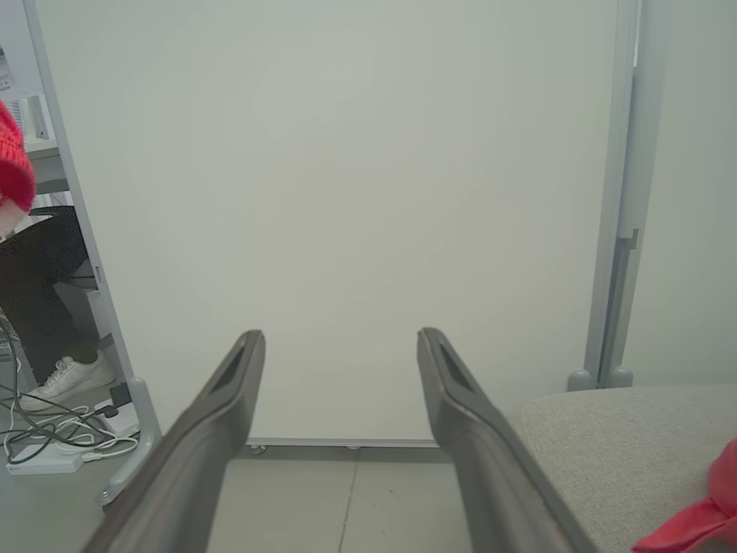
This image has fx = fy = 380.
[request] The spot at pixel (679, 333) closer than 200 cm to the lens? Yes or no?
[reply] Yes
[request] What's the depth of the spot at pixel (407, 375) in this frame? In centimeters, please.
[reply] 77.8 cm
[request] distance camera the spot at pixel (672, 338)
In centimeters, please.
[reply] 73.3 cm
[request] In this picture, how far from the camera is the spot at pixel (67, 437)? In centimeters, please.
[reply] 98.1 cm
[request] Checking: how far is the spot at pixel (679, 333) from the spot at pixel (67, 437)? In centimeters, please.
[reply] 152.3 cm
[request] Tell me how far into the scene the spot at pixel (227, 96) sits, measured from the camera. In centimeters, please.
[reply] 66.1 cm
